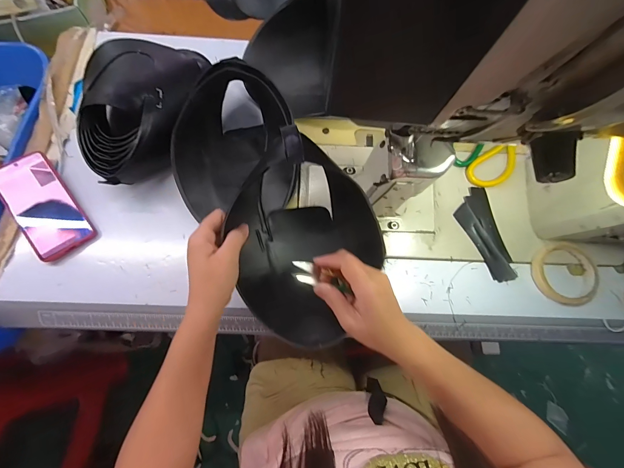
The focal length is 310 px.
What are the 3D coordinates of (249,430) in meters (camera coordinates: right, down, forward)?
(-0.103, 0.326, 0.511)

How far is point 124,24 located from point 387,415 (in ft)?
3.08

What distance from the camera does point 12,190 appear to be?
0.46 m

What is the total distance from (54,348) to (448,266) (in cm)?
96.7

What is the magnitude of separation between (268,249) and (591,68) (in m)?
0.31

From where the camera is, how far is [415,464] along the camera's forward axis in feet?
0.87

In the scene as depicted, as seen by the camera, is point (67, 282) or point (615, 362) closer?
point (67, 282)

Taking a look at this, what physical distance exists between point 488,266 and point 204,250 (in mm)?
405

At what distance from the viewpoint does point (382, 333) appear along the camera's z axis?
308 mm

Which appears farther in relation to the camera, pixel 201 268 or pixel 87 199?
pixel 87 199

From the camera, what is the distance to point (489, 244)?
467 millimetres

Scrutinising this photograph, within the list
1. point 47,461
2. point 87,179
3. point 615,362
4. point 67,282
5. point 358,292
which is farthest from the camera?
point 615,362

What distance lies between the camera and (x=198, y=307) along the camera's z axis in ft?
1.04

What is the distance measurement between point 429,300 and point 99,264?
19.27 inches

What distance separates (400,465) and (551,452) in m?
0.18

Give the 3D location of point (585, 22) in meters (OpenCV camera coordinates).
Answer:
(0.102, -0.079, 0.115)

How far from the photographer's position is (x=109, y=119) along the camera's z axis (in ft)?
1.70

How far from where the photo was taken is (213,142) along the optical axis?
509 mm

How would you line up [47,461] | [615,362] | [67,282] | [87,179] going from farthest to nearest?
[615,362], [47,461], [87,179], [67,282]

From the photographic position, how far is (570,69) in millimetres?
140

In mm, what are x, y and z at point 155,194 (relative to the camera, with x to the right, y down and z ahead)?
(-253, -63, 497)

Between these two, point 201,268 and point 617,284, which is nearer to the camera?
point 201,268

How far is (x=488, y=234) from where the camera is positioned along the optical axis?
47.0cm
